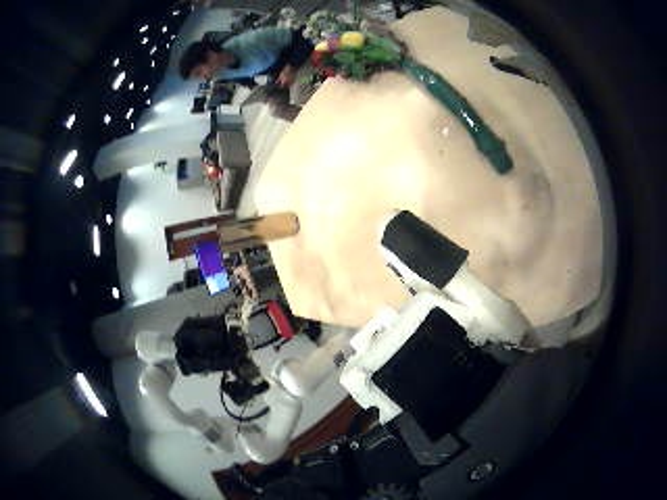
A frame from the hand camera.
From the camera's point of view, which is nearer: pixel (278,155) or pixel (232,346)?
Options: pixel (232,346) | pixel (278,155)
pixel (232,346)
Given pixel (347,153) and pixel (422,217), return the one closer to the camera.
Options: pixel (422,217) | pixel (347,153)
pixel (422,217)
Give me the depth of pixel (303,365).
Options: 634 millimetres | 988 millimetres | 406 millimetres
406 millimetres
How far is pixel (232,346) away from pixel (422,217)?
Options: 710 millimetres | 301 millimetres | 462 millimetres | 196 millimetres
462 millimetres
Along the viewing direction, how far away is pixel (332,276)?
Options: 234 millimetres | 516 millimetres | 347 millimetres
516 millimetres
